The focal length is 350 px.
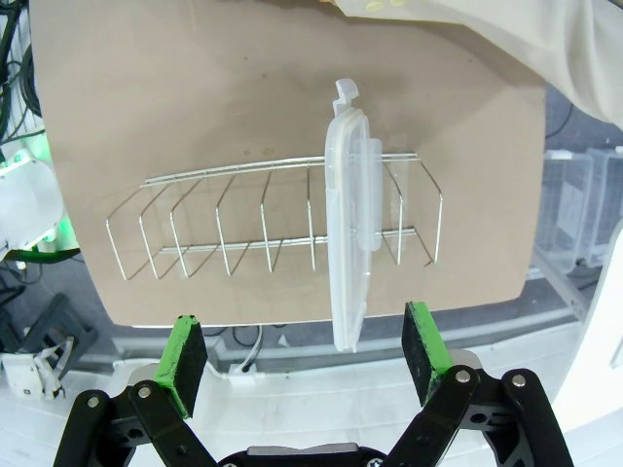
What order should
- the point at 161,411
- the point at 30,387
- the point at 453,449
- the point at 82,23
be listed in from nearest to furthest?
the point at 161,411
the point at 82,23
the point at 453,449
the point at 30,387

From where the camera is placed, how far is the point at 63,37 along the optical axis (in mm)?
292

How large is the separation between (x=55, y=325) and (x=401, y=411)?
1782mm

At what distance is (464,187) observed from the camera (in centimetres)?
36.5

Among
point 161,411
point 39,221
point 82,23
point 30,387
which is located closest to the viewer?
point 161,411

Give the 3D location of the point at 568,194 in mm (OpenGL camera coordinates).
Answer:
(1068, 194, -1194)

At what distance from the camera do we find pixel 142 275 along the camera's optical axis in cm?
43.1

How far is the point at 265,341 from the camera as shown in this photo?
1.658m

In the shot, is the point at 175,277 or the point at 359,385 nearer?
the point at 175,277

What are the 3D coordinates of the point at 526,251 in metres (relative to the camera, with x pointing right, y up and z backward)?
(0.275, -0.014, -0.397)

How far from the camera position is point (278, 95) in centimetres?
33.1

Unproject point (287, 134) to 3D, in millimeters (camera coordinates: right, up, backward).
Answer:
(-24, 107, -348)

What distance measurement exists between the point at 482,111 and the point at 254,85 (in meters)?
0.237

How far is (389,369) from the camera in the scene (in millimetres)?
1555

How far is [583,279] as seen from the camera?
1.446 m

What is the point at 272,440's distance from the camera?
1.275 m

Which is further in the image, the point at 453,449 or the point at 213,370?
the point at 213,370

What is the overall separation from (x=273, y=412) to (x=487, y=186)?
1.374 meters

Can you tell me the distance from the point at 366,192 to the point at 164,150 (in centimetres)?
22.0

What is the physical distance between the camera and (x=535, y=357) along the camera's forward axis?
1.401 meters

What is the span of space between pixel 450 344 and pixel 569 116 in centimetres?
118.5

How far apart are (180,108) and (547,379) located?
1708mm

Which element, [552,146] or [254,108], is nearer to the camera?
[254,108]
